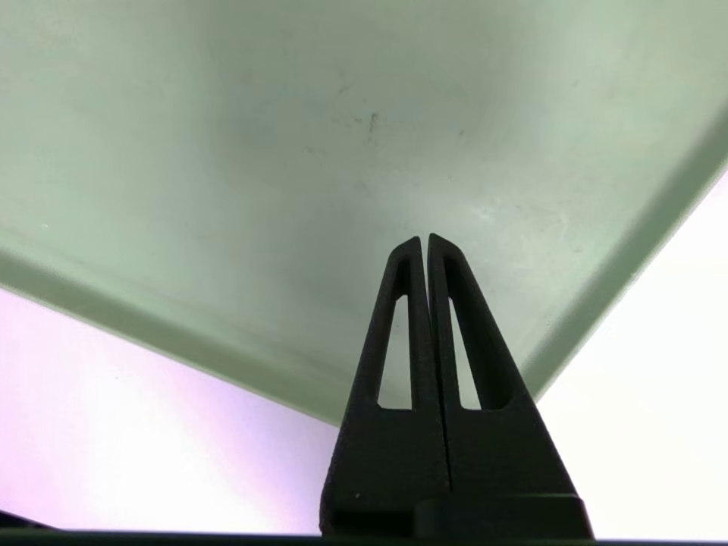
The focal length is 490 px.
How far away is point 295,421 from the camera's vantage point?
0.221 meters

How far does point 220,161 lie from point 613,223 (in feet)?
0.471

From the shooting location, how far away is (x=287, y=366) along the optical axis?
208mm

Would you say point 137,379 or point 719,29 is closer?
point 719,29

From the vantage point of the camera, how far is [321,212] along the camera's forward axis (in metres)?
0.180

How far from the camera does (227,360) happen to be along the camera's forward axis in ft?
0.671

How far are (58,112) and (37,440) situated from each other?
0.153m

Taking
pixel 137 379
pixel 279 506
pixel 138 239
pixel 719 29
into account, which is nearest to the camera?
pixel 719 29

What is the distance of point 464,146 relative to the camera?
16.9 cm

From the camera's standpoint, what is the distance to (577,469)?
0.749 feet

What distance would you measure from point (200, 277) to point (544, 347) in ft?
0.460

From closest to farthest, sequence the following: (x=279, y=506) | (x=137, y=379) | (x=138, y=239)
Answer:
1. (x=138, y=239)
2. (x=137, y=379)
3. (x=279, y=506)

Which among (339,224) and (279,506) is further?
(279,506)

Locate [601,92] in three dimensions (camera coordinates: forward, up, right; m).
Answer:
(0.160, 0.060, 0.079)

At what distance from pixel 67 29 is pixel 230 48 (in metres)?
0.052

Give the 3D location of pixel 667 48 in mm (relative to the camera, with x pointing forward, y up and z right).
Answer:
(154, 72, 98)

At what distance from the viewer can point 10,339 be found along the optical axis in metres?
0.208

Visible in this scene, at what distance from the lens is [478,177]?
0.173m

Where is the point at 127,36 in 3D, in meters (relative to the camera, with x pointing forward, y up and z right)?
(0.158, 0.075, -0.075)

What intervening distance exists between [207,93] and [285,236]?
55mm

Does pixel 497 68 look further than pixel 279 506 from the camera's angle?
No

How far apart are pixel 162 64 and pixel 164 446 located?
0.543ft

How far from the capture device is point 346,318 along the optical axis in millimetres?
197
